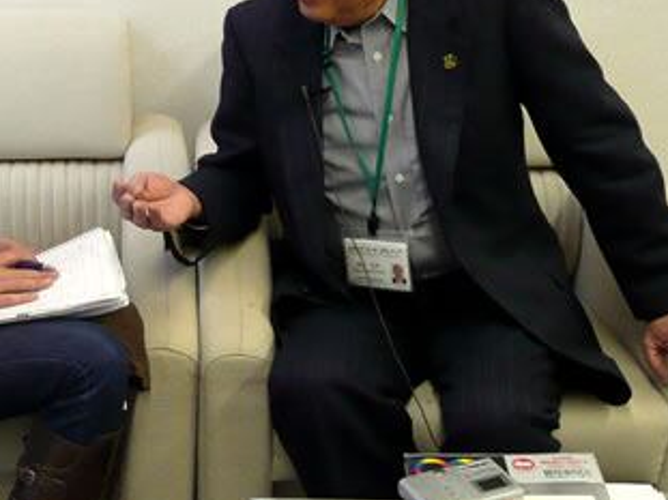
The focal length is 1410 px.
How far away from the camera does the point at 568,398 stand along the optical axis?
238cm

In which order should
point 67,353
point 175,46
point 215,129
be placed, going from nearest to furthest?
point 67,353 < point 215,129 < point 175,46

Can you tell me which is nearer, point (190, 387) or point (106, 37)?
point (190, 387)

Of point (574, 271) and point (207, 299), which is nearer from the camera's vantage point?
point (207, 299)

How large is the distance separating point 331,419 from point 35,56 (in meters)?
1.04

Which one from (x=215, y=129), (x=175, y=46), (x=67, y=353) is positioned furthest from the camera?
(x=175, y=46)

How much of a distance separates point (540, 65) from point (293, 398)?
0.68m

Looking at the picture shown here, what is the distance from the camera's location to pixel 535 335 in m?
2.35

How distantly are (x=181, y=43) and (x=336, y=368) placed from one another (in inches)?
42.1

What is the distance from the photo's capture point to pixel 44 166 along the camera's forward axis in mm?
2838

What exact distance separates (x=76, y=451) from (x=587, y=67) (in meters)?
1.05

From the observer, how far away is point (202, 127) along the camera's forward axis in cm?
305

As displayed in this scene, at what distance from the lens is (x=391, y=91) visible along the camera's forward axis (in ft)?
7.74

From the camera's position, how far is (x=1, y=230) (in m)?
2.82

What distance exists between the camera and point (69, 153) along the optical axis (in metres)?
2.83

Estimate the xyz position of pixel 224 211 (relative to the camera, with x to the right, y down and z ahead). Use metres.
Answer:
(-0.19, -0.07, 2.45)

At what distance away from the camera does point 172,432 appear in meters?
2.32

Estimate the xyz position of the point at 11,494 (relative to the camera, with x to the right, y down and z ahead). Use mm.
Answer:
(-495, 377, 2142)

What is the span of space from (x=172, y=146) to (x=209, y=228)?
450 mm

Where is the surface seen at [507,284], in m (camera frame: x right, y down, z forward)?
(0.29, 0.06, 2.40)

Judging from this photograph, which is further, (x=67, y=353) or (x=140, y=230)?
(x=140, y=230)

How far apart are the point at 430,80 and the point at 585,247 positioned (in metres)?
0.61

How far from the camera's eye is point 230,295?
238cm
